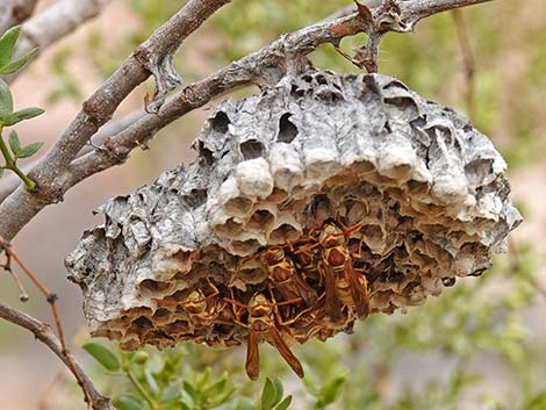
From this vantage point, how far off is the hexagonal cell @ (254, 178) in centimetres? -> 35.9cm
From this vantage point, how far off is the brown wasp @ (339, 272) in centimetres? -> 38.8cm
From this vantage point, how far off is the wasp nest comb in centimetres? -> 37.9cm
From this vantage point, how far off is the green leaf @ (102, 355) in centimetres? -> 44.4cm
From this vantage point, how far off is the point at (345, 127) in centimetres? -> 36.9cm
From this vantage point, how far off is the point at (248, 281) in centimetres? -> 39.4cm
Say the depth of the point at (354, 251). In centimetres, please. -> 39.2cm
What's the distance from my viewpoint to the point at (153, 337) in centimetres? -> 41.1cm
